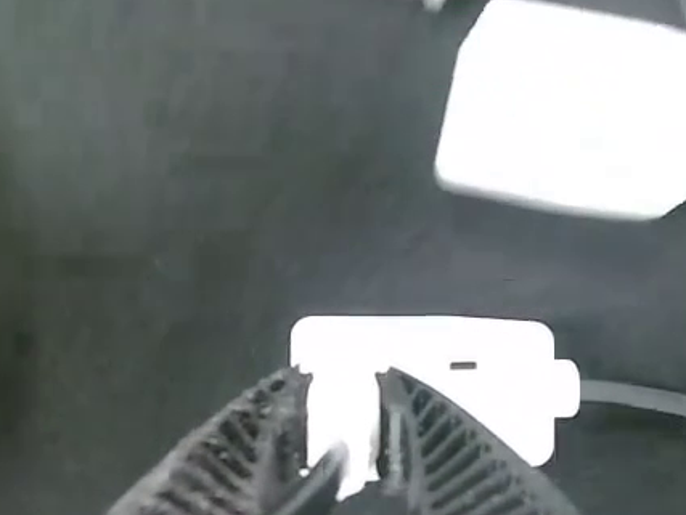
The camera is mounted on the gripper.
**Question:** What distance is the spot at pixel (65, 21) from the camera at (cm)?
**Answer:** The camera is 18.2 cm from the spot at pixel (65, 21).

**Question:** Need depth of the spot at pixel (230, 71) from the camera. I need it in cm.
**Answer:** Close to 17.7 cm.

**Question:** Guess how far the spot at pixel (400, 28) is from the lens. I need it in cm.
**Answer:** Maybe 17.2 cm.

